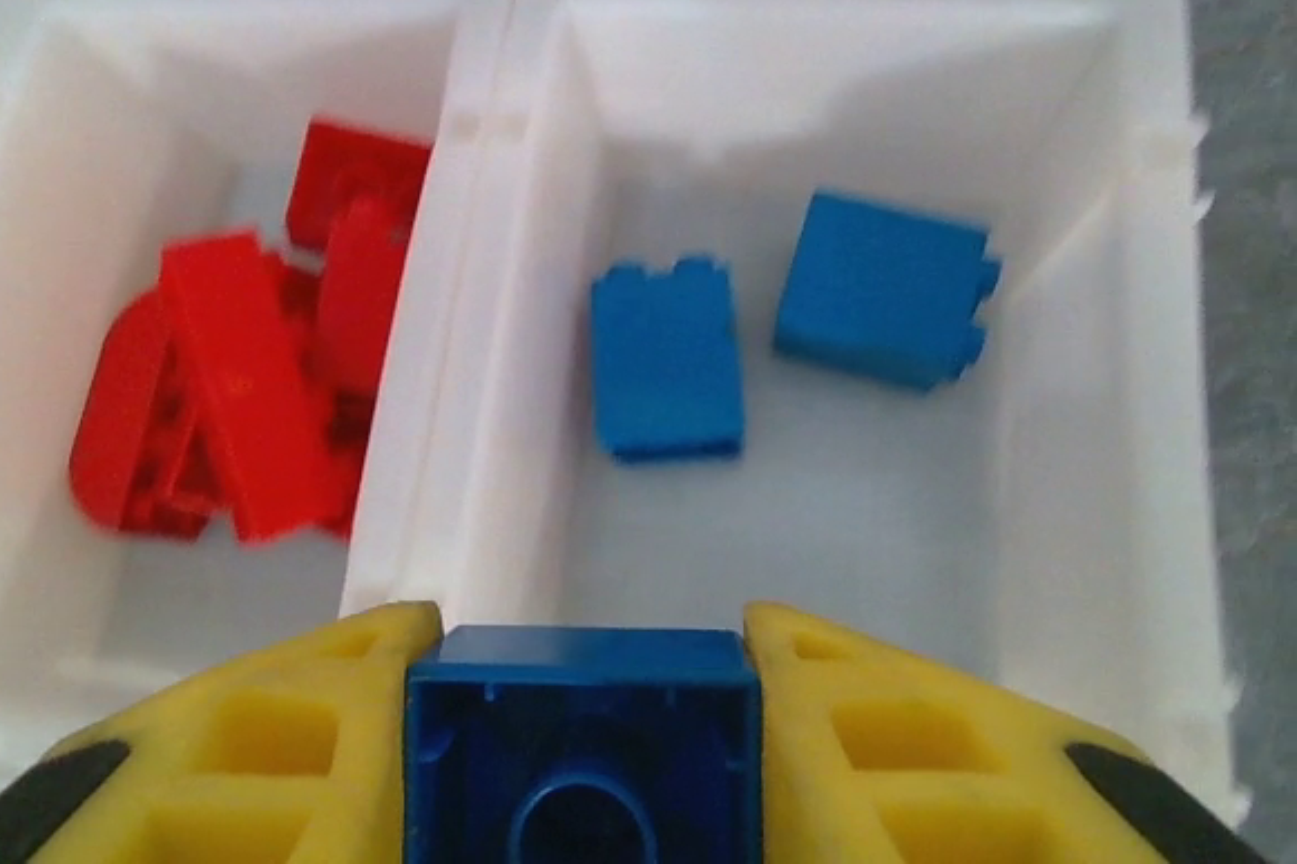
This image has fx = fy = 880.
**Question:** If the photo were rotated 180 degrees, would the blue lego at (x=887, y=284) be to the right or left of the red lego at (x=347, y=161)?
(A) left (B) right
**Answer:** (A)

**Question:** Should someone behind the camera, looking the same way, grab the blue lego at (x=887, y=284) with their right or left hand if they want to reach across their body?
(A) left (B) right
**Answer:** (A)

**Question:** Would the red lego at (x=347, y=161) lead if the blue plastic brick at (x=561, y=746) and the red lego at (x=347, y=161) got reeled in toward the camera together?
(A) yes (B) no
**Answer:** (B)

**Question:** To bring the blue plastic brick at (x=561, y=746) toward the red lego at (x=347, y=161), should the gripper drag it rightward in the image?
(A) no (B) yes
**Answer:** (A)

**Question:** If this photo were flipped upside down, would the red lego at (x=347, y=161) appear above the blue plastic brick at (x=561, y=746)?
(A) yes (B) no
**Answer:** (B)

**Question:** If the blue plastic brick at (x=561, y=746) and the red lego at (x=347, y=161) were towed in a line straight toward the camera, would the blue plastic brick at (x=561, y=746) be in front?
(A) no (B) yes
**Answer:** (B)

